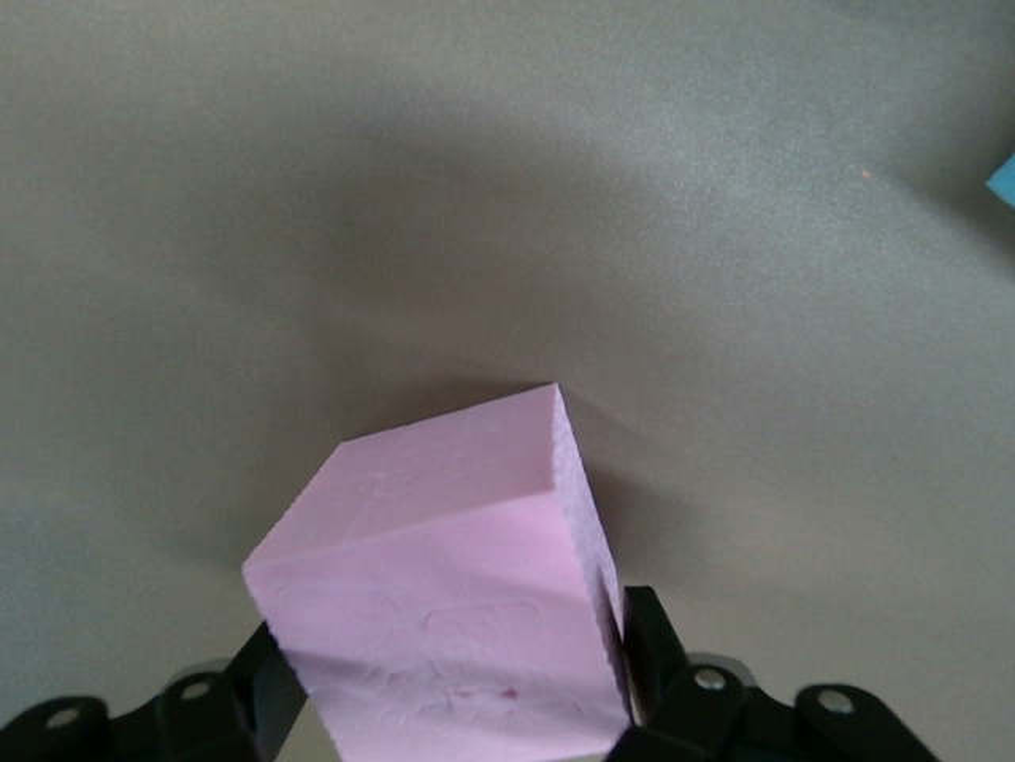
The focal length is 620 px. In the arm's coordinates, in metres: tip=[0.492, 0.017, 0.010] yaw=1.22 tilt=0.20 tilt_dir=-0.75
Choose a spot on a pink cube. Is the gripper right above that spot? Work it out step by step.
Pink cube: pixel (435, 588)
Where the gripper would land: (470, 607)
Error right in the image ≈ 0.001 m
Error up in the image ≈ 0.039 m
Image right, in the arm's axes = (cos(yaw), sin(yaw)) = (cos(1.22), sin(1.22)) = (0.344, 0.939)
Image up, in the arm's axes = (-sin(yaw), cos(yaw)) = (-0.939, 0.344)
Move = error right × image right + error up × image up = 0.001 × (0.344, 0.939) + 0.039 × (-0.939, 0.344) = (-0.036, 0.014) m
Target = tip + move = (0.492, 0.017) + (-0.036, 0.014) = (0.456, 0.031) m
Distance to move = √((-0.036)² + 0.014²) = 0.039 m
Lined up (within 0.02 m)? 0.039 ≥ 0.02, so no
